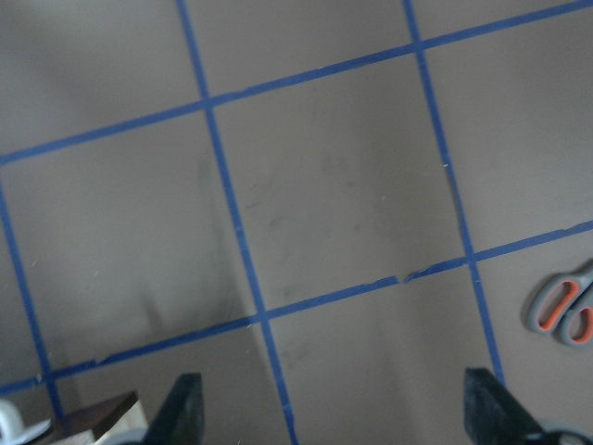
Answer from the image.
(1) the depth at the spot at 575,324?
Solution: 48 cm
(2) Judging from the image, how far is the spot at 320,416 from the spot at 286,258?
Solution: 18 cm
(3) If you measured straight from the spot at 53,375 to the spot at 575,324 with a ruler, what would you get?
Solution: 58 cm
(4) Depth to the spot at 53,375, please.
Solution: 47 cm
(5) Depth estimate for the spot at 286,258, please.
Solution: 47 cm
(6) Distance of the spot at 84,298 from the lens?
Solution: 47 cm
